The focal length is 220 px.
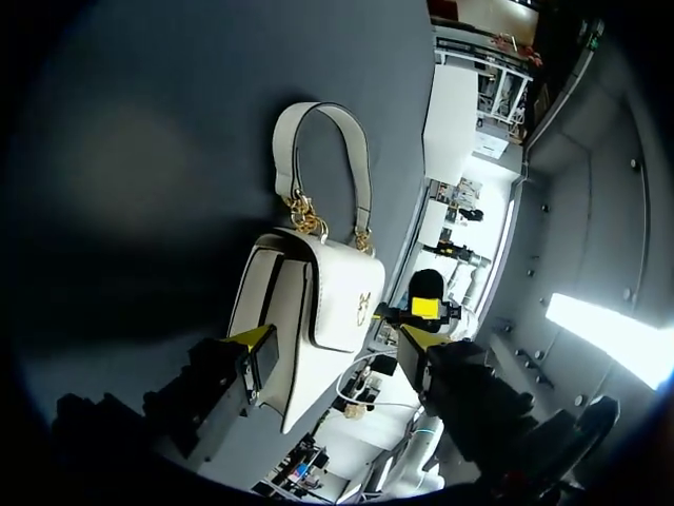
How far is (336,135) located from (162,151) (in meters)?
0.15

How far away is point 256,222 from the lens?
13.3cm

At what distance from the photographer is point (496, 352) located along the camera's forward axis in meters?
3.10

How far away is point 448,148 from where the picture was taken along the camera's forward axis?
20.40 inches

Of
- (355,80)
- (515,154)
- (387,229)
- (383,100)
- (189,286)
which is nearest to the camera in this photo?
(189,286)

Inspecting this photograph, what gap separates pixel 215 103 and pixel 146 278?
8.7 cm

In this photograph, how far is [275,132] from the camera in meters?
0.12

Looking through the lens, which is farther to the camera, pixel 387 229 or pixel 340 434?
pixel 340 434

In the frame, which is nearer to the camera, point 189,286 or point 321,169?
point 189,286

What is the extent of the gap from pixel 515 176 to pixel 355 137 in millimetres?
5245

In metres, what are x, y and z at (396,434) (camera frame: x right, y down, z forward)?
(1.394, 4.265, 3.738)

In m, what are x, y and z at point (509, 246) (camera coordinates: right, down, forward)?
(3.491, -0.106, 3.522)

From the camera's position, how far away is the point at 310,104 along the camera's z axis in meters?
0.11

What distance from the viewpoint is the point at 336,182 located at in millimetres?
207

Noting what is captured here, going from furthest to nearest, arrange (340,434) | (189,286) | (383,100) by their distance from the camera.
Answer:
(340,434) → (383,100) → (189,286)

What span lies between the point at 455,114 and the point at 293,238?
0.65 m

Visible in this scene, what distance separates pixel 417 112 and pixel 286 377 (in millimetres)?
557

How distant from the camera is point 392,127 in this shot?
299 mm

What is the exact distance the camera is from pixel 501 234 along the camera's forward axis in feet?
12.61

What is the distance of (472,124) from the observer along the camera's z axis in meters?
0.48

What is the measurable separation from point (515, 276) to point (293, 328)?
16.178ft

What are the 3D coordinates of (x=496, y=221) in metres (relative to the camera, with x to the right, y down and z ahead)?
(3.474, -0.640, 3.910)

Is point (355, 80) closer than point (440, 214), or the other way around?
point (355, 80)
